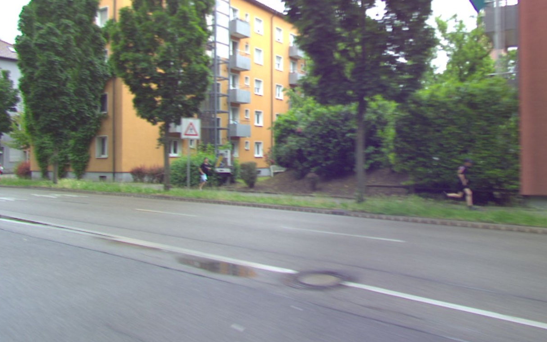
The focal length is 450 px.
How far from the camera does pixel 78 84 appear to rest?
2600 centimetres

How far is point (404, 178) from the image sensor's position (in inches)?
632

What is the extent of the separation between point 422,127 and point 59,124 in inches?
792

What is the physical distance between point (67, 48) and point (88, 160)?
899cm

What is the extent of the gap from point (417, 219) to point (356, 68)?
14.1 ft

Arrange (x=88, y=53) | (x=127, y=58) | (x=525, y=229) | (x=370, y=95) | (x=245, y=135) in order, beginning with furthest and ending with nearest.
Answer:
(x=245, y=135) → (x=88, y=53) → (x=127, y=58) → (x=370, y=95) → (x=525, y=229)

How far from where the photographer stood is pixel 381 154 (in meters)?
18.5

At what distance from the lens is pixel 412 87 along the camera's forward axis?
11.8 meters

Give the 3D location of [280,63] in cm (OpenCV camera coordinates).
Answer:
(79, -1040, 4415)

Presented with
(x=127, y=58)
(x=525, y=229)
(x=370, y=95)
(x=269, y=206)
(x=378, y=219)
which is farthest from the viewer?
(x=127, y=58)

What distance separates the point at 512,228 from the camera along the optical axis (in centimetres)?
928

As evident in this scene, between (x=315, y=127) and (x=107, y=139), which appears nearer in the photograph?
(x=315, y=127)

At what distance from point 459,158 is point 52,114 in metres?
22.0

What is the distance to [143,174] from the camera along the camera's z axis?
28.9 meters

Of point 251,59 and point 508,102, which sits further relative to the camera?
point 251,59

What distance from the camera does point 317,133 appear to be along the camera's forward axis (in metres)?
17.9

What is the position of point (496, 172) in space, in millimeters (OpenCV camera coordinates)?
(6275, 55, 11985)

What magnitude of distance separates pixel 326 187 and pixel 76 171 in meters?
20.6

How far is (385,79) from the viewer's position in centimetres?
1358

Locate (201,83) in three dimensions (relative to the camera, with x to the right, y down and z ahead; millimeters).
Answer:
(-2990, -3587, 19128)

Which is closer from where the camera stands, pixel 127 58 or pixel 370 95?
pixel 370 95

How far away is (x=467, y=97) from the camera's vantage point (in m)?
12.8

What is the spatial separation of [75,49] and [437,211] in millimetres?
23915
